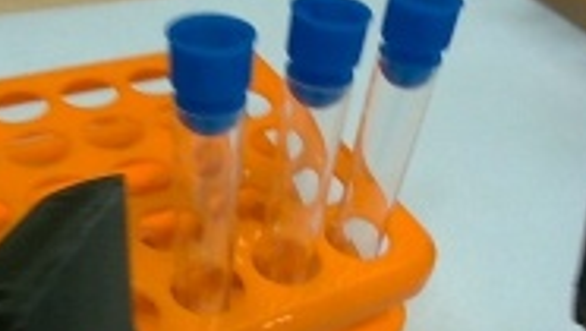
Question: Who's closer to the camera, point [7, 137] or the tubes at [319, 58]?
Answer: The tubes at [319, 58] sits closer.

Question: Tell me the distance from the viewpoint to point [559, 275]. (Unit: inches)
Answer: Approximately 10.0 inches.

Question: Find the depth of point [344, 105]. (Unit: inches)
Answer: Estimated at 5.8 inches.

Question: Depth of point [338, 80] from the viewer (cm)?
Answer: Point [338, 80] sits about 13.9 centimetres away.

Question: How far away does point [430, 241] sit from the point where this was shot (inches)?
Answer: Depth: 7.5 inches.

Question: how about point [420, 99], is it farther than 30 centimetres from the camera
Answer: No.

